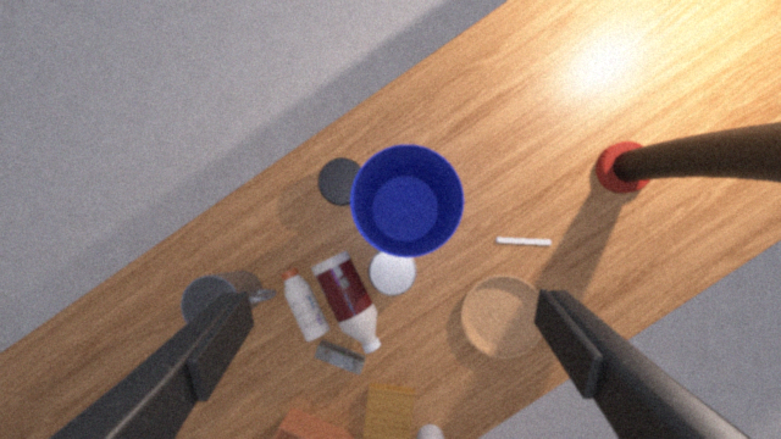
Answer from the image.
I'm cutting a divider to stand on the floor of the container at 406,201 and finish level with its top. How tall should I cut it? 21.0 cm
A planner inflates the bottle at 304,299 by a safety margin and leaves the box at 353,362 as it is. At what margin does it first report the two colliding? 1.5 cm
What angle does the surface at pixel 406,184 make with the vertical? 90 deg
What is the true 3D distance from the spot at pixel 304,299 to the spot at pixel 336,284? 7.2 cm
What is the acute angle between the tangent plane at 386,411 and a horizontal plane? 0 deg
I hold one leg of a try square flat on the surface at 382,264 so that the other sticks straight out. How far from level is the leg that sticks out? 90 deg
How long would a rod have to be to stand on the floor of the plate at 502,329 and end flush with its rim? 1.4 cm
